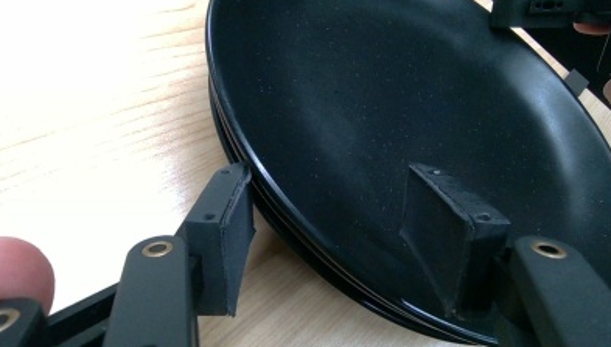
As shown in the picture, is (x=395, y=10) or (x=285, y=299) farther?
(x=395, y=10)

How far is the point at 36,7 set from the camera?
0.15 m

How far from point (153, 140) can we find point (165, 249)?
0.09 m

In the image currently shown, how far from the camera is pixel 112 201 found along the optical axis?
123mm

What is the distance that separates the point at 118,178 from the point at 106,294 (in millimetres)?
75

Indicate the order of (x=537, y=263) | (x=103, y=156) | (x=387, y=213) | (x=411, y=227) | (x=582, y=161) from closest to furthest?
(x=537, y=263), (x=411, y=227), (x=103, y=156), (x=387, y=213), (x=582, y=161)

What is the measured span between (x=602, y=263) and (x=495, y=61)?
13.1 centimetres

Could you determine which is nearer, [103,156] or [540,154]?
[103,156]

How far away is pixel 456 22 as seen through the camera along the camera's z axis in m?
0.22

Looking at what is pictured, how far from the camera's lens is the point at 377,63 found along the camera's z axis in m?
0.20

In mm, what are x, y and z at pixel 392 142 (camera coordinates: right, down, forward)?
(47, -17, 181)

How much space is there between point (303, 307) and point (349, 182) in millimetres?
55

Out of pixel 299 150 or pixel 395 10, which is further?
pixel 395 10

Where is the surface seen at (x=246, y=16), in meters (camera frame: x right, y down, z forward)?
(-0.027, -0.072, 0.152)

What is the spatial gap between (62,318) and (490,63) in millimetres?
250

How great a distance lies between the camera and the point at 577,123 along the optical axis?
0.21 meters

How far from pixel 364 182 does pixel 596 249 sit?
4.87 inches

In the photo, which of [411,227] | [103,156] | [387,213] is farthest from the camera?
[387,213]

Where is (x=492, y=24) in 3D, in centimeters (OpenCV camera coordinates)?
(11.8, -9.4, 21.2)

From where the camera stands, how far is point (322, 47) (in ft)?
0.61

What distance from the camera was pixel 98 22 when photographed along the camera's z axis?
0.16 metres

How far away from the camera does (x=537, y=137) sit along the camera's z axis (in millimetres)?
208

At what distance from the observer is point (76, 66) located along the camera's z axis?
14.3 centimetres
